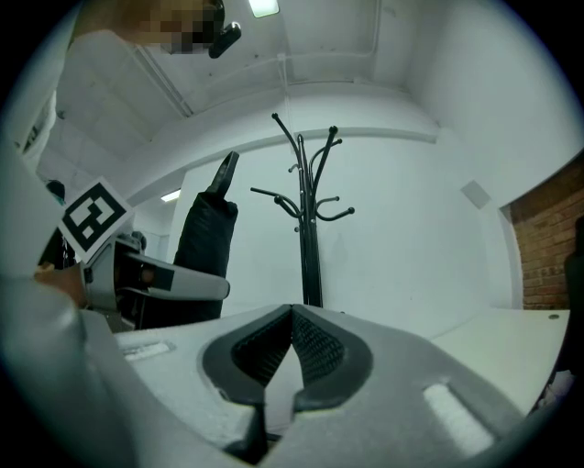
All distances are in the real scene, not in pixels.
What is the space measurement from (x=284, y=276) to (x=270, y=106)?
5.566ft

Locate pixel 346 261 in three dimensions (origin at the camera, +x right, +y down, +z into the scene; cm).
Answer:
(27.3, 13.7, 66.6)

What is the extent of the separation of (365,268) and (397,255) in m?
0.197

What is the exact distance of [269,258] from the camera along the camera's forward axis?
738mm

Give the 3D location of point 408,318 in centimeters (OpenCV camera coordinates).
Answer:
(58.9, 43.2, 51.4)

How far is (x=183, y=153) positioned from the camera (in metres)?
1.240

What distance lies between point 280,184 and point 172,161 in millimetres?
1517

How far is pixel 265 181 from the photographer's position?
35.51 inches

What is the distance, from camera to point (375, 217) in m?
0.707

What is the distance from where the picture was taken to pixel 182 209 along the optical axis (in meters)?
1.009

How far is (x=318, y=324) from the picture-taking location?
0.076 meters

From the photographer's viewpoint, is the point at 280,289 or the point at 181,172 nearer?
the point at 280,289

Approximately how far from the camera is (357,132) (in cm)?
91.6

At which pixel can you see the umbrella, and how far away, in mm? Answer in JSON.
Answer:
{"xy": [204, 246], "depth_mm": 151}

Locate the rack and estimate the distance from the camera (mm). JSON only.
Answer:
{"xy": [310, 246], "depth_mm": 406}

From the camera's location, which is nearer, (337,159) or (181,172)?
(337,159)

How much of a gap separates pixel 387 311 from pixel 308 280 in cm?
51.5

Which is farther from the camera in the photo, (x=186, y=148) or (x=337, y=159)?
(x=186, y=148)

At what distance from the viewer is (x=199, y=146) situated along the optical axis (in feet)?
3.943
